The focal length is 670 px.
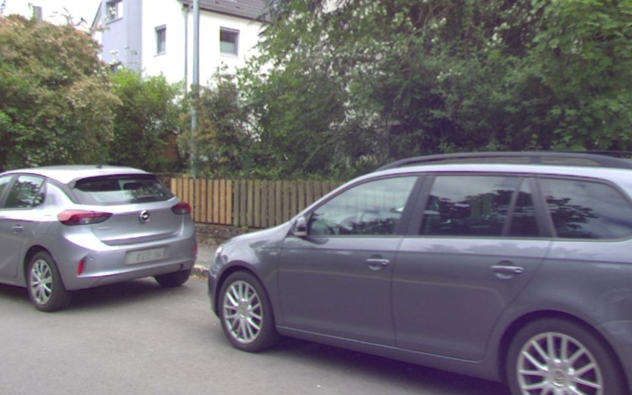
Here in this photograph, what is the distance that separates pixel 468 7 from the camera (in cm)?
855

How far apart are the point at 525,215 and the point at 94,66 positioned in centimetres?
1638

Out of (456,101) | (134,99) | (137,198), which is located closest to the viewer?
(137,198)

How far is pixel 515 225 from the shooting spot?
3756 millimetres

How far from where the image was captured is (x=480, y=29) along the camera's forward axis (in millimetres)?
8210

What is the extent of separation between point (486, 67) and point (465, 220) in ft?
9.09

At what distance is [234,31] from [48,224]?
84.7 ft

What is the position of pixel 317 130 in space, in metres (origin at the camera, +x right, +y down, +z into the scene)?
(0.04, -1.08, 11.00)

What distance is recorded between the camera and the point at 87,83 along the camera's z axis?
1577cm

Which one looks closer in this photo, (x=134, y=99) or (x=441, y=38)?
(x=441, y=38)

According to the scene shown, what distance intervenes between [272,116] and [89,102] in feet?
21.9

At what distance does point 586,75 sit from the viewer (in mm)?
7710

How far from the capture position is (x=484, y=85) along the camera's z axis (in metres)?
7.72

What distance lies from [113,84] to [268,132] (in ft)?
20.6

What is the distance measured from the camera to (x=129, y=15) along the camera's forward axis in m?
31.5

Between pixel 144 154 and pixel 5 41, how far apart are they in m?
8.55

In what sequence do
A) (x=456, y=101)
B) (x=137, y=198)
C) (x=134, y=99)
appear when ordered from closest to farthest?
(x=137, y=198), (x=456, y=101), (x=134, y=99)

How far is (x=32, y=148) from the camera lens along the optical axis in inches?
638

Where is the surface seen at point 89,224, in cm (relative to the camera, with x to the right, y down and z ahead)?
(-221, 25, 675)

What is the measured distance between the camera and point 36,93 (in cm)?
1638

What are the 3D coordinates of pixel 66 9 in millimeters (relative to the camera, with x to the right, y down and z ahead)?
(-6580, -4847, 17788)

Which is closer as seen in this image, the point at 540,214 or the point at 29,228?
the point at 540,214

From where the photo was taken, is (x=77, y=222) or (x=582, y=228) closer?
(x=582, y=228)
